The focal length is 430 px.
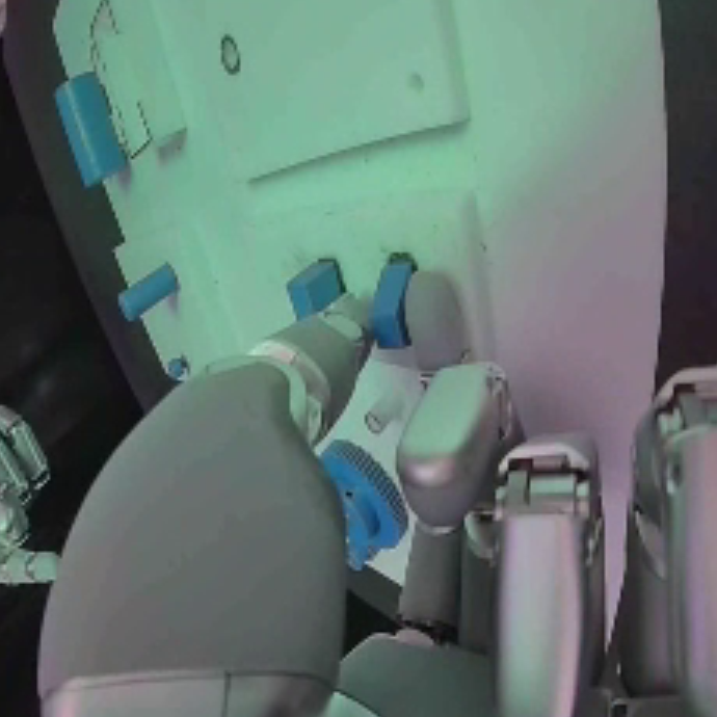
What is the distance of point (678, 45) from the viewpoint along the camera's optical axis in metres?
0.068

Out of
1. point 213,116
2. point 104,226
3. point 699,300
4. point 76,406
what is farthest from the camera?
point 76,406

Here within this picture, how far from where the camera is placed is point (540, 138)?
0.099 m

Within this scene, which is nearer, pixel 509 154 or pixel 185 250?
pixel 509 154

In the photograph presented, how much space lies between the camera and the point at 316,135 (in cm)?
13.7

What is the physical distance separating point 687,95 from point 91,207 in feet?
1.528

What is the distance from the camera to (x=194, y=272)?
0.826ft

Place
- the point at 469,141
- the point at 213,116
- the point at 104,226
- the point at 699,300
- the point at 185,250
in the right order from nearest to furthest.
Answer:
the point at 699,300 < the point at 469,141 < the point at 213,116 < the point at 185,250 < the point at 104,226

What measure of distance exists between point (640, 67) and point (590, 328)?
60 mm

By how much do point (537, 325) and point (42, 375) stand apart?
106.2cm

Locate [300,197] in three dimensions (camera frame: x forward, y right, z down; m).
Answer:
(0.166, -0.023, -0.052)

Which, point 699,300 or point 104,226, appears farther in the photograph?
point 104,226

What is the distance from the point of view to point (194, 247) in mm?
242

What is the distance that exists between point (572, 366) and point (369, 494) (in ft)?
0.400

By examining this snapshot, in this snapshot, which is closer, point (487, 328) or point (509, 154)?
point (509, 154)

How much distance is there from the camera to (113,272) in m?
0.408

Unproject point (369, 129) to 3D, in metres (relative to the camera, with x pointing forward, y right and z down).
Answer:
(0.123, 0.003, -0.056)

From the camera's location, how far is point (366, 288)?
15.4 centimetres

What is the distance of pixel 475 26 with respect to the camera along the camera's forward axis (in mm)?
96

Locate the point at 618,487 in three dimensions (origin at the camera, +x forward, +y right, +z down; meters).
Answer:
(0.126, 0.090, 0.035)

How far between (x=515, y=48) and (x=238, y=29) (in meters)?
0.102

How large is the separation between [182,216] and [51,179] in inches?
14.75

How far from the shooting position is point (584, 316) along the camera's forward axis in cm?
11.1
